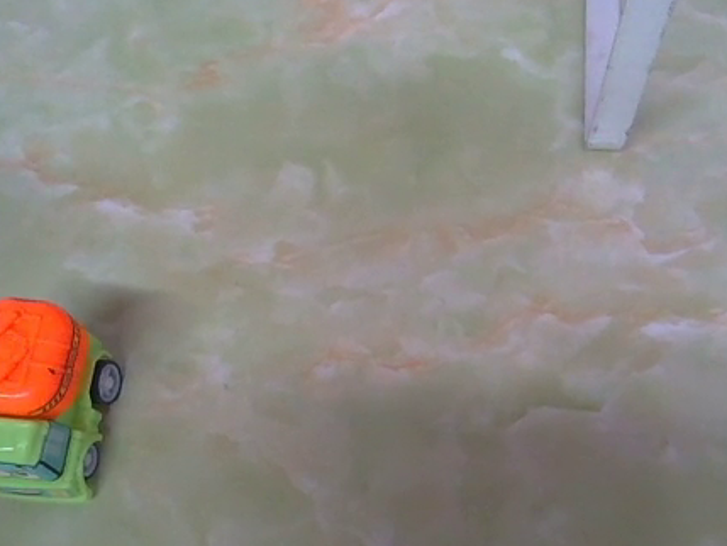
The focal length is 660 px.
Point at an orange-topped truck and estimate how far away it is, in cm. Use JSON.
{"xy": [36, 370], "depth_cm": 16.0}
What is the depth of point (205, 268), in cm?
20.5
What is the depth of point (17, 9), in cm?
24.3
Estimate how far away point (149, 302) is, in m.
0.20
